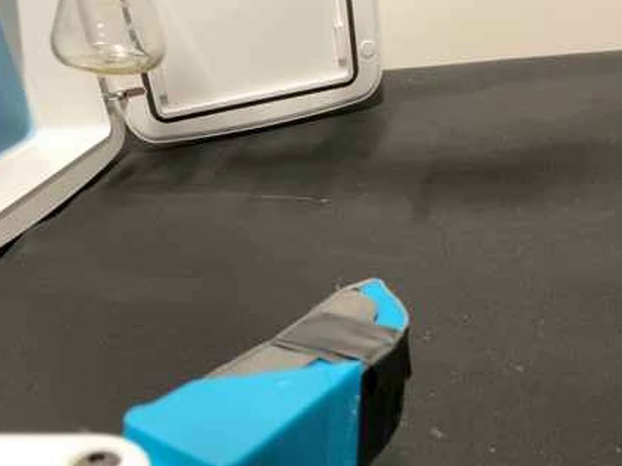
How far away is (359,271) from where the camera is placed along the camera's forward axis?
397 millimetres

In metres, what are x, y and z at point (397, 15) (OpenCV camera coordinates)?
(0.099, -0.249, 0.761)

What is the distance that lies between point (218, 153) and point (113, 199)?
11.6 centimetres

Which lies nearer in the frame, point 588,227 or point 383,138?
point 588,227

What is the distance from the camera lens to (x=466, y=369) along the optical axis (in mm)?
307

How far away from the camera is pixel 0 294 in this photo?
16.89 inches

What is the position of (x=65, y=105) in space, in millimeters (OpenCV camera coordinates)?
(-239, -124, 632)

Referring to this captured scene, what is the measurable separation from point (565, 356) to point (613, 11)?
1.782 feet

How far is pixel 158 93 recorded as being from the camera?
0.64 metres

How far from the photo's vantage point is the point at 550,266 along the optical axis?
0.37 metres

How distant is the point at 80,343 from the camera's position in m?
0.37

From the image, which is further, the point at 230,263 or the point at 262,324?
the point at 230,263

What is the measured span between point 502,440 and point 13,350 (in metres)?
0.26

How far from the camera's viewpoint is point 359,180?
20.51 inches

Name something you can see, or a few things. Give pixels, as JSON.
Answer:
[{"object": "flask", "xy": [109, 18]}]

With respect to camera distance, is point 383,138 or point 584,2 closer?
point 383,138

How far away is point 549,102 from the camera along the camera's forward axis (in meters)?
0.62
